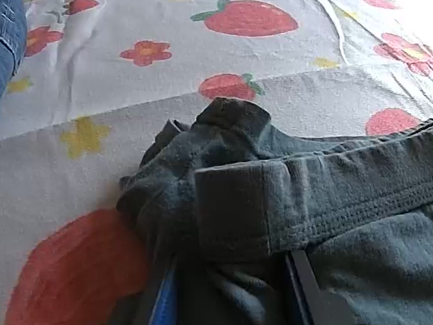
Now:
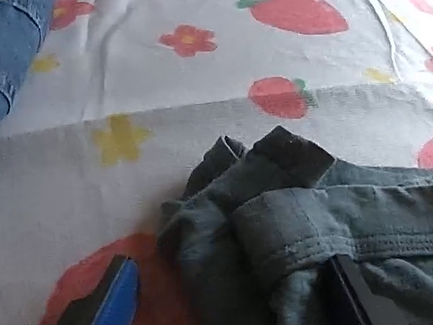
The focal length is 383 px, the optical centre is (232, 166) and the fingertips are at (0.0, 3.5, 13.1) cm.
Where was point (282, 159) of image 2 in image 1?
[222, 121]
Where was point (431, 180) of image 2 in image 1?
[375, 142]
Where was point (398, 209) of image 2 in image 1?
[343, 179]
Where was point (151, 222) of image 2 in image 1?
[112, 199]
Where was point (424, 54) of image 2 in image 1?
[374, 41]
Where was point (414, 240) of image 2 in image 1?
[362, 208]
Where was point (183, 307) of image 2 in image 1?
[142, 264]
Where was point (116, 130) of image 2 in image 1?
[81, 130]
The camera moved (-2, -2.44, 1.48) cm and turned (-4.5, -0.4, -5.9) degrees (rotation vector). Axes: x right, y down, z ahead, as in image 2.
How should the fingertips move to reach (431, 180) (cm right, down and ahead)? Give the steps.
Match in image 1: (375, 142)
Lens distortion: significant, but it mostly cancels in the depth
Without the rotation = (375, 142) rotated by (4.5, 0.4, 5.9) degrees = (382, 127)
Shift in y = 127 − 180 = -53 px
Pixels from centre = 127 − 166 = -39 px
Depth = (focal length × move down − pixels from centre × move ahead) ÷ shift = (383 × (-2.44) − (-39) × 1.48) ÷ (-53) = (-934.52 − (-57.72)) ÷ (-53) = -876.8 ÷ (-53) = 16.5 cm
Right of the camera ≈ 9.5 cm
Down from the camera ≈ 0.7 cm
Offset = (right, down, depth) − fingertips = (9.5, 0.7, 16.5) − (0.0, 3.5, 13.1) = (9.5, -2.8, 3.4) cm
Between the fingers? no
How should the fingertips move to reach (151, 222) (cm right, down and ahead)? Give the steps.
Match in image 1: (112, 199)
Lens distortion: small
Without the rotation = (112, 199) rotated by (4.5, 0.4, 5.9) degrees = (114, 157)
Shift in y = 157 − 222 = -65 px
Pixels from centre = 157 − 166 = -9 px
Depth = (focal length × move down − pixels from centre × move ahead) ÷ shift = (383 × (-2.44) − (-9) × 1.48) ÷ (-65) = (-934.52 − (-13.32)) ÷ (-65) = -921.2 ÷ (-65) = 14.2 cm
Right of the camera = (x − centre x) × depth ÷ focal length = (151 − 232) × 14.2 ÷ 383 = -3.0 cm
Down from the camera = (y − centre y) × depth ÷ focal length = (222 − 166) × 14.2 ÷ 383 = 2.1 cm
Offset = (right, down, depth) − fingertips = (-3.0, 2.1, 14.2) − (0.0, 3.5, 13.1) = (-3.0, -1.4, 1.1) cm
Between the fingers? maybe
